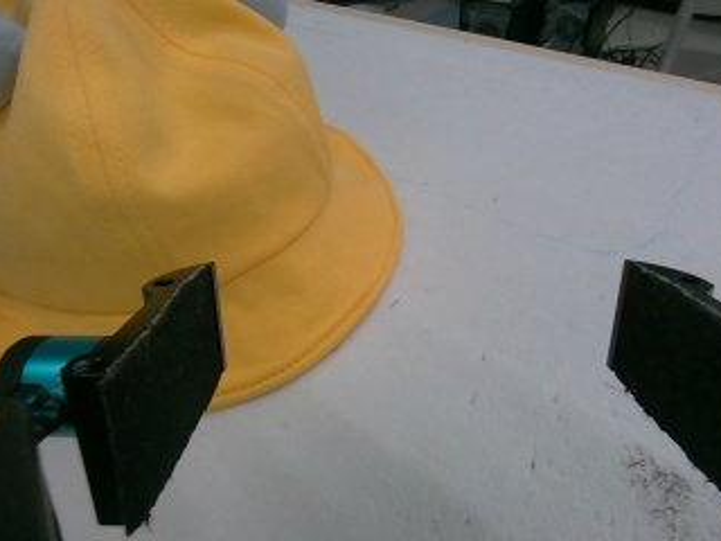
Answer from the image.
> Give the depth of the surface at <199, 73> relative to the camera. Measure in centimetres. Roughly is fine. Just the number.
17
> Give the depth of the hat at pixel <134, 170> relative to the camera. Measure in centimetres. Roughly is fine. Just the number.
15
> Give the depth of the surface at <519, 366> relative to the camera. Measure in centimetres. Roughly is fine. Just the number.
18
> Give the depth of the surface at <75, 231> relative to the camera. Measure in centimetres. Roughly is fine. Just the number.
15
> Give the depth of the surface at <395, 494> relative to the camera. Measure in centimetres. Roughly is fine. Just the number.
15
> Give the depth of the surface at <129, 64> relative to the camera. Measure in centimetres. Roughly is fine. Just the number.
16
